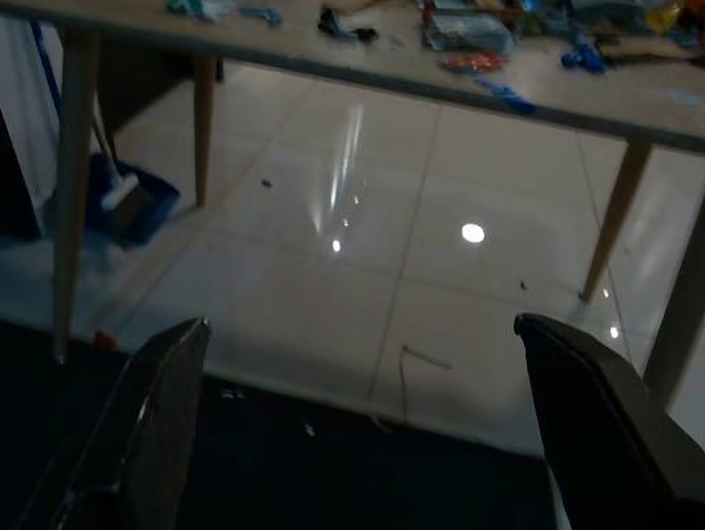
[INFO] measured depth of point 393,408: 1044 mm
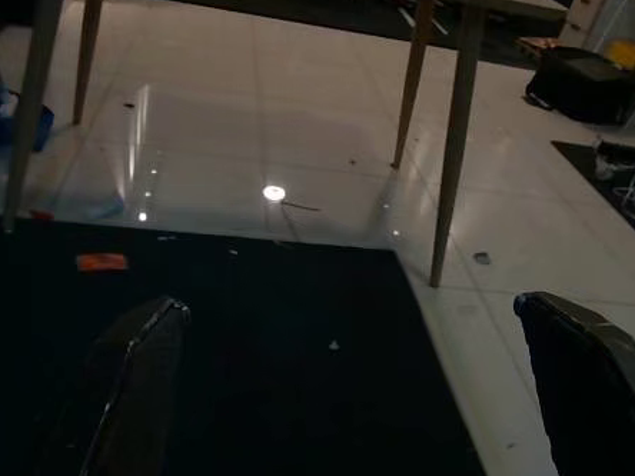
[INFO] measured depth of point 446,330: 1325 mm
